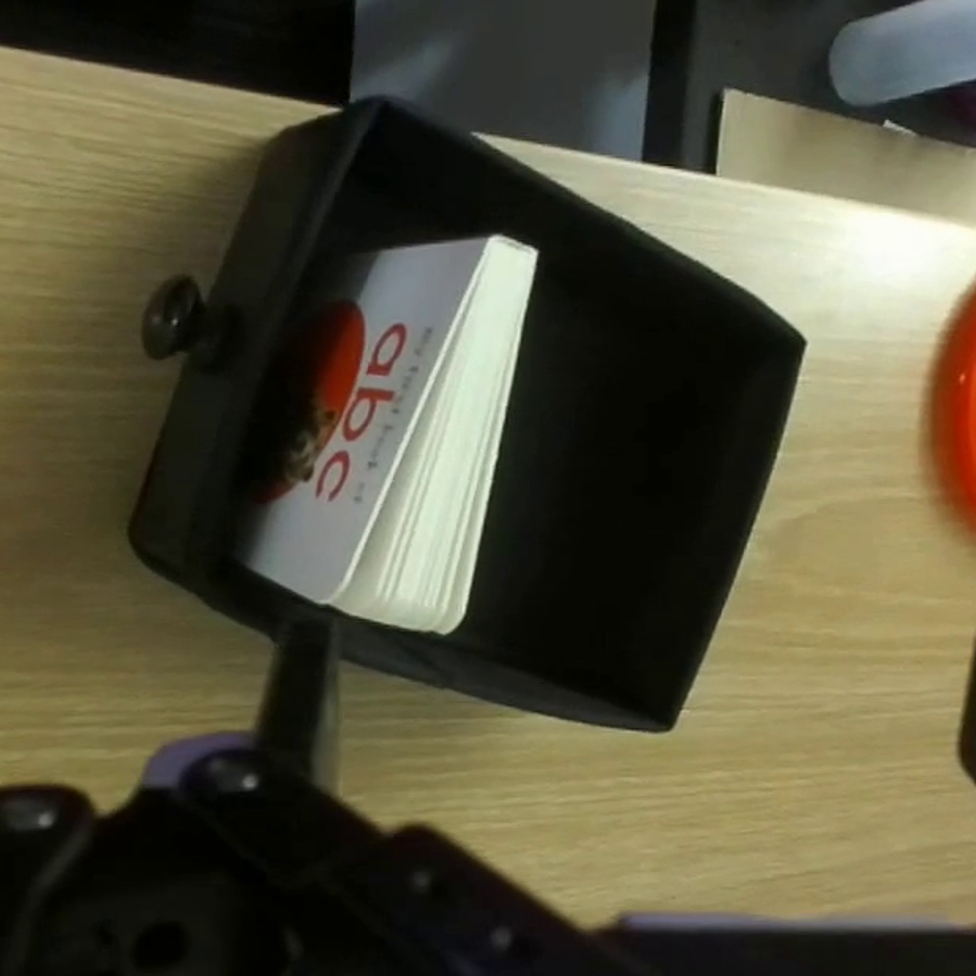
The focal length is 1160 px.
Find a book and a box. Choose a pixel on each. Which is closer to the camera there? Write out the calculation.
Book: at (405, 441), depth ≈ 25.9 cm
Box: at (649, 469), depth ≈ 40.6 cm
Depths: 25.9 < 40.6
Closer to the camera: book
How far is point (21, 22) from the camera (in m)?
1.035
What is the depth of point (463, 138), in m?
0.300
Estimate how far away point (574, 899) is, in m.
0.432
